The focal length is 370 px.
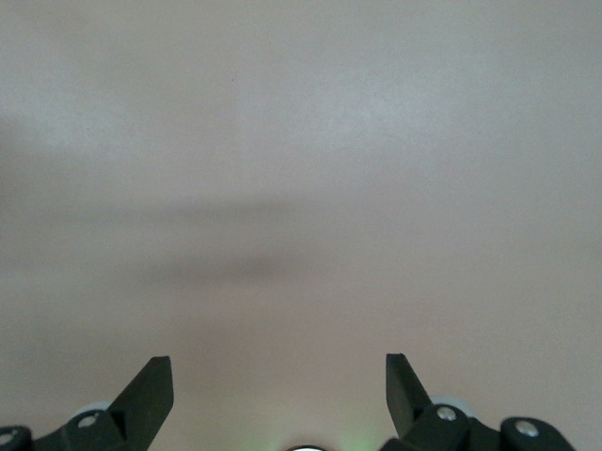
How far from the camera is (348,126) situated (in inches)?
22.73

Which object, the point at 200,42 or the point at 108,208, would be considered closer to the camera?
the point at 200,42

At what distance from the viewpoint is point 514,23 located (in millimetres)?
534

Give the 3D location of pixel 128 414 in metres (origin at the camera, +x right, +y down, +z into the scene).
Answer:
(-0.056, 0.060, 0.115)

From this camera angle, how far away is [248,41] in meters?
0.56

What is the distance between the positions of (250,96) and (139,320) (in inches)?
17.44

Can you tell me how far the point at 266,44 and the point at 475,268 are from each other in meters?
0.50

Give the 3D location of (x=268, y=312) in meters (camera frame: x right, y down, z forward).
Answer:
(-0.062, 0.153, 0.650)

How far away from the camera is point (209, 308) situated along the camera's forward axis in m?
0.65

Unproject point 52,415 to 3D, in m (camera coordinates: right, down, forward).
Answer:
(-0.492, 0.371, 0.707)

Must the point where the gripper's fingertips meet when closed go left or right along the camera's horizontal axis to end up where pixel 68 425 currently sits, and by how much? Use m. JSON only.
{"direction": "left", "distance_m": 0.055}

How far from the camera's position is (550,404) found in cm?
67.1

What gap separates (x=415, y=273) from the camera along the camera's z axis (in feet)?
2.05

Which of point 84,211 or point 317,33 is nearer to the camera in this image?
point 317,33

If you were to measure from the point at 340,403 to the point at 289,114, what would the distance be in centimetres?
53.2

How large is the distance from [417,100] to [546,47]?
202 millimetres

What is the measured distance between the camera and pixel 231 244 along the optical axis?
0.63 m

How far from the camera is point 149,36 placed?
0.56 metres

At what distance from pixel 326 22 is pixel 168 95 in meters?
0.27

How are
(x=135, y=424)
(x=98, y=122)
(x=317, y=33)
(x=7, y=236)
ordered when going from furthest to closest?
(x=7, y=236), (x=98, y=122), (x=317, y=33), (x=135, y=424)

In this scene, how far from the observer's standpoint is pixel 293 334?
658 millimetres

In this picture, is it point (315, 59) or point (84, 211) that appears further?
point (84, 211)

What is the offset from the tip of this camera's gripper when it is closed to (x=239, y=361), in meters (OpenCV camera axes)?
(-0.107, 0.189, 0.506)

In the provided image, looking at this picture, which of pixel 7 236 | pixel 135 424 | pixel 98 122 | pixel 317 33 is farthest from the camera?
pixel 7 236

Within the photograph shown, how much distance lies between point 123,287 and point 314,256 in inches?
13.62

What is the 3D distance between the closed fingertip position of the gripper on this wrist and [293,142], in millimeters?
466

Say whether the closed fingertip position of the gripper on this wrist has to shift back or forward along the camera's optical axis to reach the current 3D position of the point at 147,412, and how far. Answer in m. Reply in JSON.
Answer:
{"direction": "back", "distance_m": 0.038}
